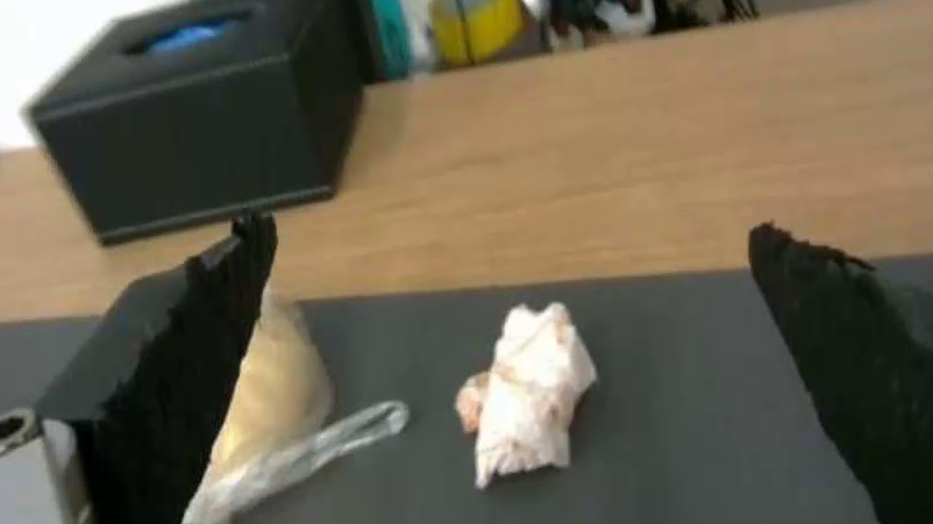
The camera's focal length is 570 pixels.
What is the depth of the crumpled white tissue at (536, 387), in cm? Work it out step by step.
Physical span: about 6.5 cm
Opposite edges: (456, 407), (597, 373)
Apparent span = sqrt((597 - 456)^2 + (407 - 373)^2) = 145 px
Distance from the camera = focal length * physical span / apparent span = 570 * 6.5 / 145 = 25.6 cm
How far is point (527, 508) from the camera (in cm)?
23.3
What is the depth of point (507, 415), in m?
0.23
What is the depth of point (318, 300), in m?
0.34
